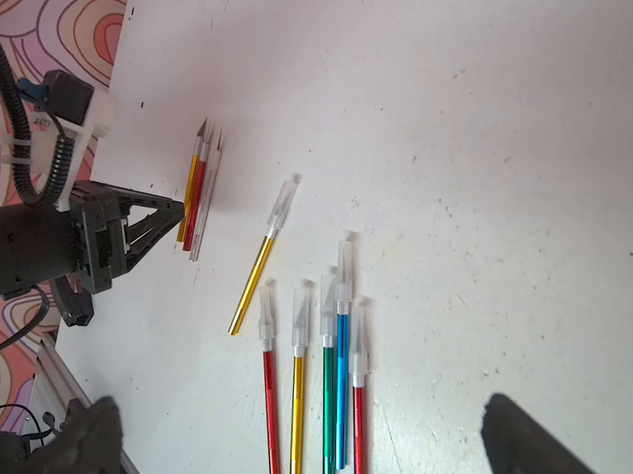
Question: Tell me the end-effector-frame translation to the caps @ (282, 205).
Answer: Move 2.2 centimeters left, 6.2 centimeters down and 23.5 centimeters forward.

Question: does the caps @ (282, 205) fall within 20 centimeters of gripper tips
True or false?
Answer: False.

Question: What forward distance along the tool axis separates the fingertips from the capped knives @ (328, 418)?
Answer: Something like 11.0 centimeters.

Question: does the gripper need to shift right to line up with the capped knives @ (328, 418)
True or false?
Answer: True.

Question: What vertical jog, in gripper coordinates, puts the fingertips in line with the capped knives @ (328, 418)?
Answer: It's 15.6 centimeters down in the gripper's frame.

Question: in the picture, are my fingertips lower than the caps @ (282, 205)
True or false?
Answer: True.

